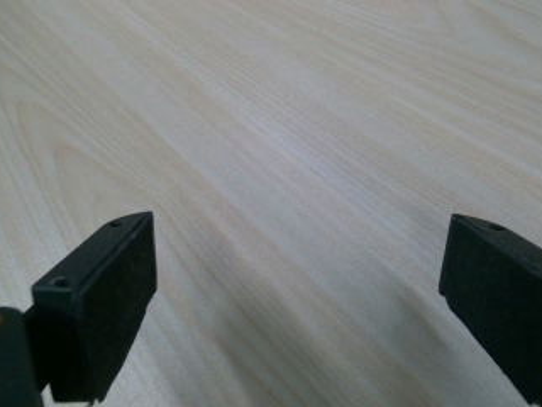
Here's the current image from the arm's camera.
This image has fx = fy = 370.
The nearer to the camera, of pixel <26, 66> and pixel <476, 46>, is pixel <476, 46>.
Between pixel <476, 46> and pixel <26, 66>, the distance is 225 mm.
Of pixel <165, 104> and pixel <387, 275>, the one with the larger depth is pixel <165, 104>.
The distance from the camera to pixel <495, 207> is 127 mm.
